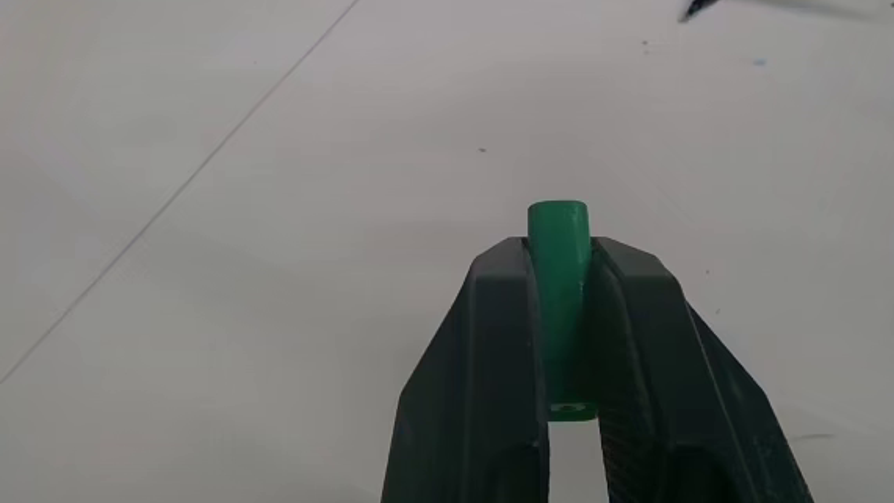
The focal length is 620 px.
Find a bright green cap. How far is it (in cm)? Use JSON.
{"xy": [558, 243], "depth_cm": 9.2}
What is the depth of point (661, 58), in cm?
25.9
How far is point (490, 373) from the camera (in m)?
0.065
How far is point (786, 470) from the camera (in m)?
0.061
